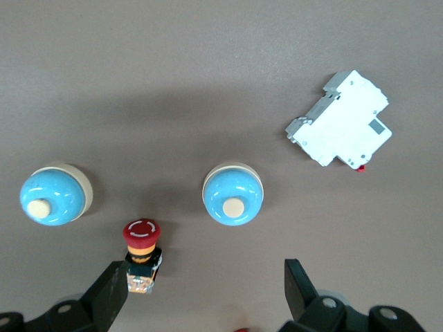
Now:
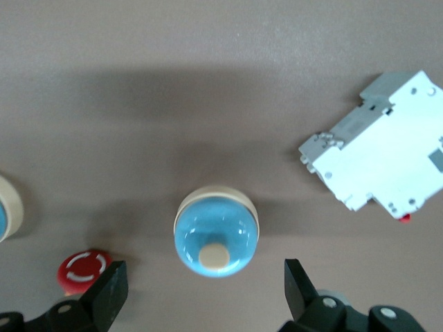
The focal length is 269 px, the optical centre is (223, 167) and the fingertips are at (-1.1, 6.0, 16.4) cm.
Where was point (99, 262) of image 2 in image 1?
[150, 226]
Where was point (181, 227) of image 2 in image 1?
[207, 193]
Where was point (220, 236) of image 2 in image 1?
[236, 194]
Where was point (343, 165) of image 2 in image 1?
[314, 136]
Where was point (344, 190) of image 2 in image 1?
[317, 153]
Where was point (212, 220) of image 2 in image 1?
[229, 184]
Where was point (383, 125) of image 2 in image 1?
[336, 107]
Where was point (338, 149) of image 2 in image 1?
[309, 125]
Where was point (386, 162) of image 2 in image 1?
[341, 131]
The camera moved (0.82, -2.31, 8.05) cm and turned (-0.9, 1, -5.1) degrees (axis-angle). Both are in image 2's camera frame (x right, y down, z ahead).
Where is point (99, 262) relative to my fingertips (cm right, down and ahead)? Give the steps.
In image 1: (150, 226)
Lens distortion: small
With the camera's turn undone = (150, 226) rotated by (0.9, -1, 5.1) degrees = (140, 215)
Shift in y = 215 - 262 = -47 px
Pixels from centre = 215 - 167 = 48 px
Depth = (focal length * move down - pixels from centre * move ahead) / shift = (269 * (-2.31) - 48 * 8.05) / (-47) = (-621.39 - 386.4) / (-47) = -1007.79 / (-47) = 21.4 cm
Right of the camera = (x - centre x) * depth / focal length = (99 - 223) * 21.4 / 269 = -9.9 cm
Down from the camera = (y - centre y) * depth / focal length = (262 - 167) * 21.4 / 269 = 7.6 cm
From the fingertips = (right, down, depth) - fingertips = (-9.9, 7.6, 21.4) - (-1.1, 6.0, 16.4) = (-8.8, 1.6, 5.0) cm
Between the fingers? no
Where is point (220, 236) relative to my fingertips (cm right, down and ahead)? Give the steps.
In image 1: (236, 194)
Lens distortion: small
With the camera's turn undone = (236, 194) rotated by (0.9, -1, 5.1) degrees = (229, 191)
Shift in y = 191 - 236 = -45 px
Pixels from centre = 191 - 167 = 24 px
Depth = (focal length * move down - pixels from centre * move ahead) / shift = (269 * (-2.31) - 24 * 8.05) / (-45) = (-621.39 - 193.2) / (-45) = -814.59 / (-45) = 18.1 cm
Right of the camera = (x - centre x) * depth / focal length = (220 - 223) * 18.1 / 269 = -0.2 cm
Down from the camera = (y - centre y) * depth / focal length = (236 - 167) * 18.1 / 269 = 4.6 cm
From the fingertips = (right, down, depth) - fingertips = (-0.2, 4.6, 18.1) - (-1.1, 6.0, 16.4) = (0.9, -1.4, 1.7) cm
Between the fingers? no
